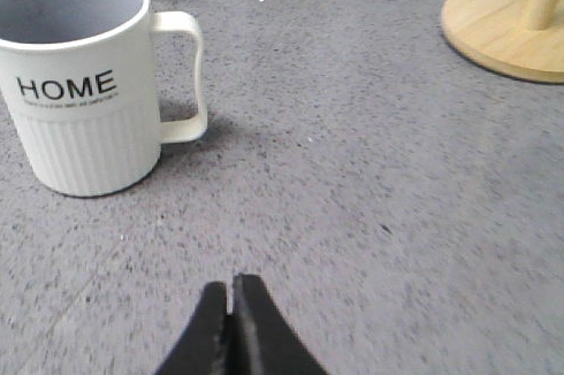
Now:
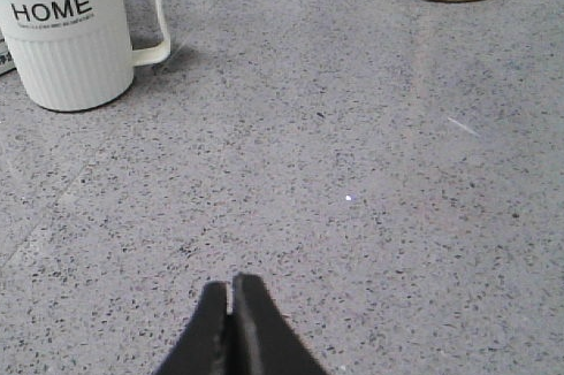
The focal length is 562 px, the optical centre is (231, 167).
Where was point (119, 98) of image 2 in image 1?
[140, 182]
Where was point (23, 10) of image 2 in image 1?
[31, 86]
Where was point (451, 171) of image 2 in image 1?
[560, 336]
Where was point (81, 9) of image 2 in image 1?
[102, 88]
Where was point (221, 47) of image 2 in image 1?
[265, 121]
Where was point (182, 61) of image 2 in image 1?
[218, 136]
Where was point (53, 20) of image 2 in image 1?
[67, 99]
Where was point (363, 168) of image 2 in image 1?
[443, 318]
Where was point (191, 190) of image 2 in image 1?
hidden
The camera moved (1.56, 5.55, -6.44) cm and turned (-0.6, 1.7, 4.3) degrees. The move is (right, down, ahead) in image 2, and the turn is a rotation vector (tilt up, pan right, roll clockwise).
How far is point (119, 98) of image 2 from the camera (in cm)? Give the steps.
In image 1: (140, 182)
Lens distortion: small
Corrected for the turn = (140, 182) rotated by (0.6, -1.7, -4.3) degrees = (124, 184)
Shift in y = 184 - 98 = 86 px
Pixels from centre = 184 - 167 = 17 px
Depth = (focal length * move down - pixels from centre * move ahead) / shift = (562 * 5.55 - 17 * (-6.44)) / 86 = (3119.1 - (-109.48)) / 86 = 3228.58 / 86 = 37.5 cm
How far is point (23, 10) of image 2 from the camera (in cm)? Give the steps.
In image 1: (31, 86)
Lens distortion: small
Corrected for the turn = (31, 86) rotated by (0.6, -1.7, -4.3) degrees = (6, 95)
Shift in y = 95 - 10 = 85 px
Pixels from centre = 95 - 167 = -72 px
Depth = (focal length * move down - pixels from centre * move ahead) / shift = (562 * 5.55 - (-72) * (-6.44)) / 85 = (3119.1 - 463.68) / 85 = 2655.42 / 85 = 31.2 cm
